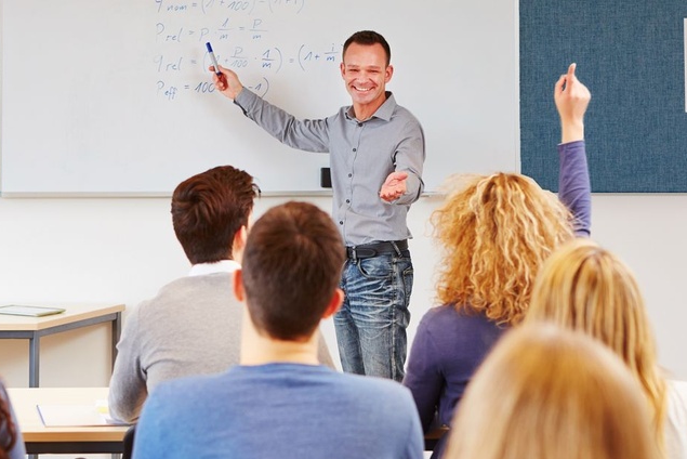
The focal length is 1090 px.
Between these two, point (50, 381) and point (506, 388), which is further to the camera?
point (50, 381)

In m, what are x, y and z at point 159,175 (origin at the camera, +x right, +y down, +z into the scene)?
(-0.80, -0.23, 4.72)

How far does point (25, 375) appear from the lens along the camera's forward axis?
15.2 feet

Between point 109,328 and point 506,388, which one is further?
point 109,328

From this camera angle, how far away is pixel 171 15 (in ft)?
15.4

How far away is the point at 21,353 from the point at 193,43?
59.7 inches

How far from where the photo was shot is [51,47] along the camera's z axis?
4685 mm

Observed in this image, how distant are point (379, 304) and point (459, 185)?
177 centimetres

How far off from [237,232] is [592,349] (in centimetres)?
194

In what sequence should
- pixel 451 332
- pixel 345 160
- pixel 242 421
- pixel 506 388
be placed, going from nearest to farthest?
pixel 506 388 < pixel 242 421 < pixel 451 332 < pixel 345 160

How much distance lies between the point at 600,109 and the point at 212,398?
12.0 ft

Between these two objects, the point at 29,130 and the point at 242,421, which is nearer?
the point at 242,421

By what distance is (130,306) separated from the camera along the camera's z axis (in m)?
4.76

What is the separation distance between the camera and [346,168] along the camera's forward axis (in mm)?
4535

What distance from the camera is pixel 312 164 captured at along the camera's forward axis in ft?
15.6

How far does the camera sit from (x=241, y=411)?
1.52 metres

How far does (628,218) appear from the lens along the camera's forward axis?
16.0 feet

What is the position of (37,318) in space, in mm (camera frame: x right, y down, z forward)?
(-1167, 340, 4119)

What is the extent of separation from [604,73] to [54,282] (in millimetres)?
2571

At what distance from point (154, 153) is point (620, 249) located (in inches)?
82.4

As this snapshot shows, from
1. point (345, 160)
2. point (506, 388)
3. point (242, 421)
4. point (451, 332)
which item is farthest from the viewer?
point (345, 160)

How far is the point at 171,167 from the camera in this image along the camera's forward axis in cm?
472

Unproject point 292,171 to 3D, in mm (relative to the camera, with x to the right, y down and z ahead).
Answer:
(-222, -251, 4757)
